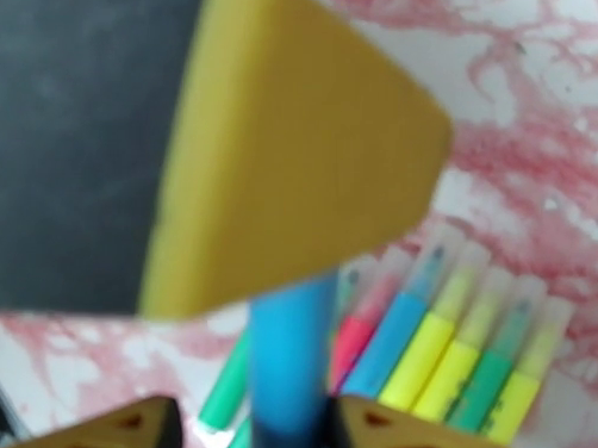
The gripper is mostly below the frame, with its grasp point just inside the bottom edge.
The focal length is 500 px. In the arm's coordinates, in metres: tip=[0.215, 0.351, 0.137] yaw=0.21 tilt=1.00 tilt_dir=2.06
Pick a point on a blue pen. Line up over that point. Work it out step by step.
Blue pen: pixel (290, 394)
Where the gripper would land: (269, 426)
Offset right in the image ≈ 0.010 m
Offset up in the image ≈ 0.006 m
Image right, in the arm's axes = (cos(yaw), sin(yaw)) = (cos(0.21), sin(0.21)) = (0.978, 0.208)
Image up, in the arm's axes = (-sin(yaw), cos(yaw)) = (-0.208, 0.978)
Move = offset right × image right + offset up × image up = 0.010 × (0.978, 0.208) + 0.006 × (-0.208, 0.978) = (0.009, 0.008) m
Goal = tip + move = (0.215, 0.351) + (0.009, 0.008) = (0.224, 0.359) m
Distance to move = √(0.009² + 0.008²) = 0.012 m
Lined up already (within 0.02 m)? 0.012 < 0.02, so yes
